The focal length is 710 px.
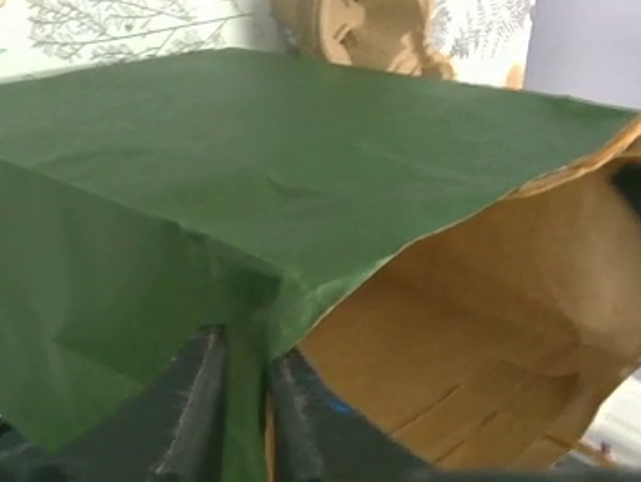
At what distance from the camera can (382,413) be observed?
27.8 cm

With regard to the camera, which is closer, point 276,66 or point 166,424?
point 166,424

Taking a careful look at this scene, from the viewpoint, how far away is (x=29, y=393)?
0.770ft

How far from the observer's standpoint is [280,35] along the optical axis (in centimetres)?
47.4

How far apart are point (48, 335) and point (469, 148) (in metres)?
0.144

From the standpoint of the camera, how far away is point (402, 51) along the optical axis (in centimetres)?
49.0

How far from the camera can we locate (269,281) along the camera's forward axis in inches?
5.63

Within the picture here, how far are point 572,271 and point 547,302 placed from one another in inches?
0.83

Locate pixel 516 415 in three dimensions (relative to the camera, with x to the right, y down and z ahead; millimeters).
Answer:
(78, 70, 290)

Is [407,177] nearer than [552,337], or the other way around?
[407,177]

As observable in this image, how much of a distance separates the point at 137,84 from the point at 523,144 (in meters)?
0.172

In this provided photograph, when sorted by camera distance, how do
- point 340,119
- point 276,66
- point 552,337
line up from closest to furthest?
1. point 340,119
2. point 552,337
3. point 276,66

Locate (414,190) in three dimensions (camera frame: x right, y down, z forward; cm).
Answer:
(2.4, -1.3, 19.0)

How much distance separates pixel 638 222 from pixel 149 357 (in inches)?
8.07

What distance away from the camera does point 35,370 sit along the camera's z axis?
0.744ft

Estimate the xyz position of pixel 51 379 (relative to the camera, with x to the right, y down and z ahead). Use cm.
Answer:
(-8.6, 4.4, 22.0)

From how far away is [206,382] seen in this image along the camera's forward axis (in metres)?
0.110

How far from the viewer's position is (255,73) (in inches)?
13.69

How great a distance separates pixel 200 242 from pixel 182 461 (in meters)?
0.082

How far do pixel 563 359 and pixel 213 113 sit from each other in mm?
185

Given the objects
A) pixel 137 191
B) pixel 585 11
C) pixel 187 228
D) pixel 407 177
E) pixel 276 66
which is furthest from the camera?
pixel 585 11

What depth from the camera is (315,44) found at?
423 millimetres
